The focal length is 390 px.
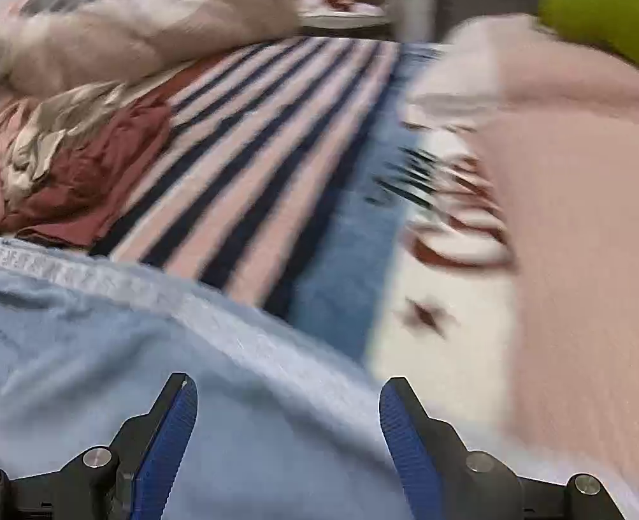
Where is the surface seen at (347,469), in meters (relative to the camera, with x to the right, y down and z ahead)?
(0.016, 0.104, 0.175)

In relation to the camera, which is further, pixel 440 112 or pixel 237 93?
pixel 237 93

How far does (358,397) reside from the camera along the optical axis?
196mm

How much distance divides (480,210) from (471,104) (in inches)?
8.31

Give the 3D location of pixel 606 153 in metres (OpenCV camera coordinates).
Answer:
(0.306, -0.116, 0.321)

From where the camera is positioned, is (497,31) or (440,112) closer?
(440,112)

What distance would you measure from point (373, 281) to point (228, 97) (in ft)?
1.656

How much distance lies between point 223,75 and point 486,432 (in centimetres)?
80.4

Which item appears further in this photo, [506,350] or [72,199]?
[72,199]

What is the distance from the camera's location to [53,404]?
0.190 m

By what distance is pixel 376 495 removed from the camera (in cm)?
16.5

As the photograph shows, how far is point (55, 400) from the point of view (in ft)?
0.633

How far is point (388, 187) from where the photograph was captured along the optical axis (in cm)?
42.3

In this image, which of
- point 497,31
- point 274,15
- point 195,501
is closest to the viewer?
point 195,501

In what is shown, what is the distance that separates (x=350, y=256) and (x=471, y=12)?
3.515 feet

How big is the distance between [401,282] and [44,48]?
740mm

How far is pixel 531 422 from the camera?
19.6 centimetres

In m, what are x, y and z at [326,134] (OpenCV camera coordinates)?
(0.012, -0.174, 0.525)

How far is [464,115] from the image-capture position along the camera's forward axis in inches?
20.11

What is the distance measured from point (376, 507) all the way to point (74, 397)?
191 millimetres

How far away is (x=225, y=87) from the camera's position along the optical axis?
70.0 cm

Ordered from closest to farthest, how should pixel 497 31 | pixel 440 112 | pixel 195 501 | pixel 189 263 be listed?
pixel 195 501 → pixel 189 263 → pixel 440 112 → pixel 497 31

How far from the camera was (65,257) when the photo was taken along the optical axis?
0.925ft
